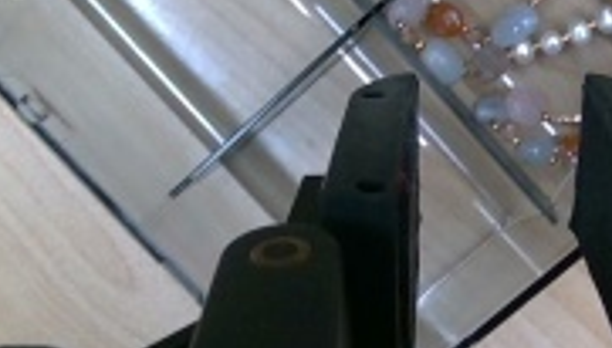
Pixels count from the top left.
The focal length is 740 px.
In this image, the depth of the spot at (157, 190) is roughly 20.3cm.
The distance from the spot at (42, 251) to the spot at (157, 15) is 7.1cm.
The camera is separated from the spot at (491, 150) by 18.2cm.
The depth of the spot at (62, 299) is 21.5cm.
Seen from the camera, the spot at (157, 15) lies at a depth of 19.1cm.
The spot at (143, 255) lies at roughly 20.7cm from the camera.
